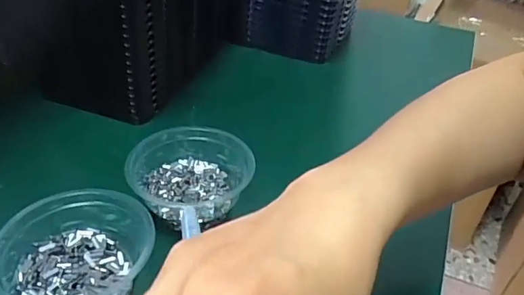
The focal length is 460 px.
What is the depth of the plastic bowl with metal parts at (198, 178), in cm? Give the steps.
Edges: (124, 171), (255, 171)
Real size ≈ 12.1 cm
Size in pixels = 255 − 124 = 131 px
Distance = focal length × real size / size in pixels = 460 × 12.1 / 131 = 42.5 cm
